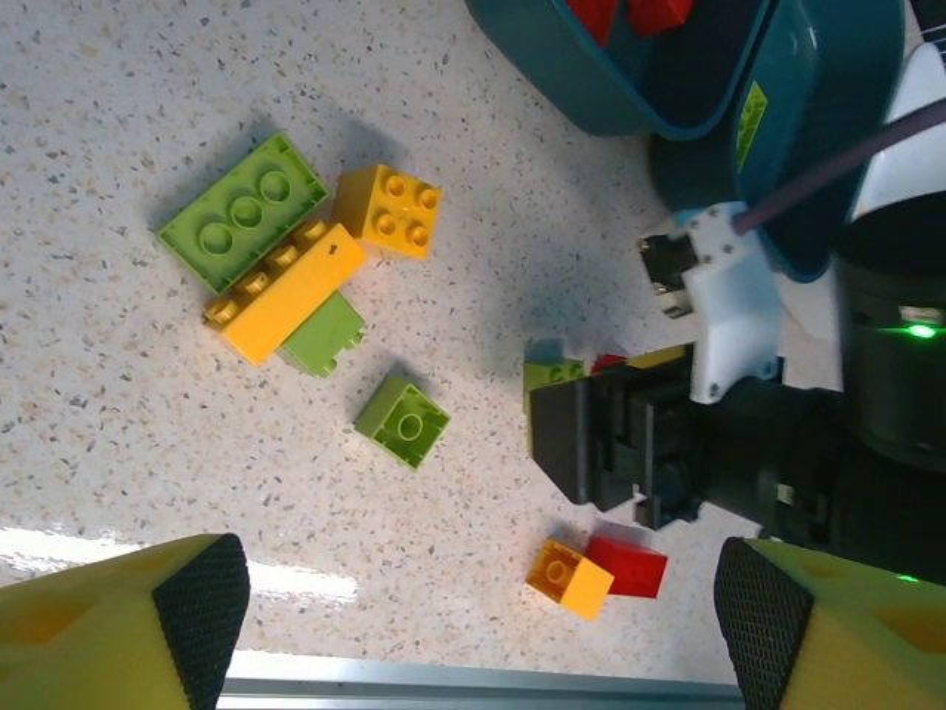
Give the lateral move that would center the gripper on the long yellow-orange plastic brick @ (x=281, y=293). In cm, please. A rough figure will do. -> 8 centimetres left, more or less.
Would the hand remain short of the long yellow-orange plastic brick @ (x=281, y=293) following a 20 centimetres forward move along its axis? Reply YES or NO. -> NO.
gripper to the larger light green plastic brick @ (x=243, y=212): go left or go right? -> I'd say left.
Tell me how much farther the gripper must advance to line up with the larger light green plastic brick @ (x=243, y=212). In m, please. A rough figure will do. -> Approximately 0.16 metres.
